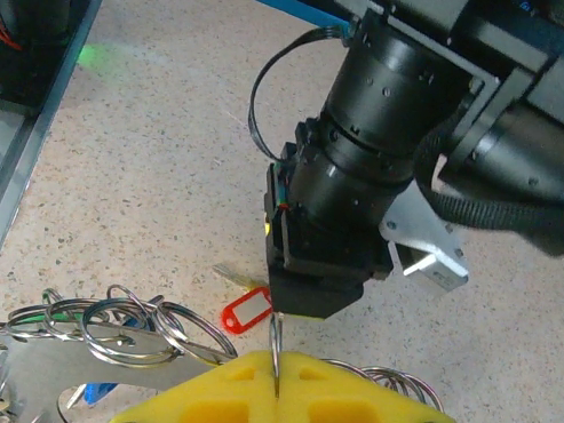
<question>Range to the point at (95, 402) (cm)? Format: JSON</question>
<answer>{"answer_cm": 25.0}</answer>
<question>How far is the point at (206, 242) from where the picture was taken (cm)? Format: JSON</question>
<answer>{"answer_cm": 34.9}</answer>
<question>What's the range from the camera to the point at (278, 218) (cm)? Format: JSON</question>
<answer>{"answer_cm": 25.1}</answer>
<question>Say the depth of the point at (66, 229). [cm] Format: JSON</question>
<answer>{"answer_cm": 30.6}</answer>
<question>the depth at the point at (143, 265) (cm)? Format: JSON</question>
<answer>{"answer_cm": 31.5}</answer>
<question>The point at (407, 360) is how far from the camera (cm)? Format: JSON</question>
<answer>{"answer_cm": 36.8}</answer>
<question>Q: distance between the point at (278, 218) and the point at (407, 360) (cm)? Format: JSON</question>
<answer>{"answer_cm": 19.6}</answer>
<question>I'd like to know the distance between the point at (143, 265) and the point at (66, 229). [cm] Format: JSON</question>
<answer>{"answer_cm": 5.8}</answer>
